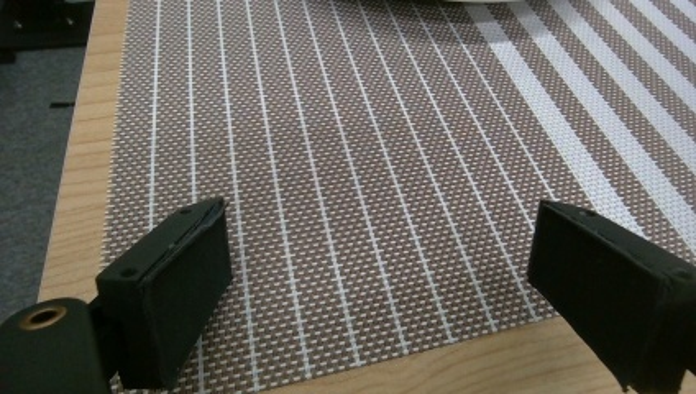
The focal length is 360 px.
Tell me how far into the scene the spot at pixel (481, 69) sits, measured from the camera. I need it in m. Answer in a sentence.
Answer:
In camera coordinates, the spot at pixel (481, 69) has a depth of 0.149 m.
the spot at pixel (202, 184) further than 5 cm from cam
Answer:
yes
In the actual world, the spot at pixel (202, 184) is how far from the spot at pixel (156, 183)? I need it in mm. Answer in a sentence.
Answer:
The segment joining the spot at pixel (202, 184) and the spot at pixel (156, 183) has a length of 14 mm.
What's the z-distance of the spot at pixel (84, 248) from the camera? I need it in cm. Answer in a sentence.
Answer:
The camera sees the spot at pixel (84, 248) at a depth of 10.1 cm.
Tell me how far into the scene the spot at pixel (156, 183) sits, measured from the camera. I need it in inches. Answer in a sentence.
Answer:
From the viewpoint of this photo, the spot at pixel (156, 183) is 4.4 in away.
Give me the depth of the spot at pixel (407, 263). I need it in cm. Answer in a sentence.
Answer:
The camera sees the spot at pixel (407, 263) at a depth of 10.5 cm.
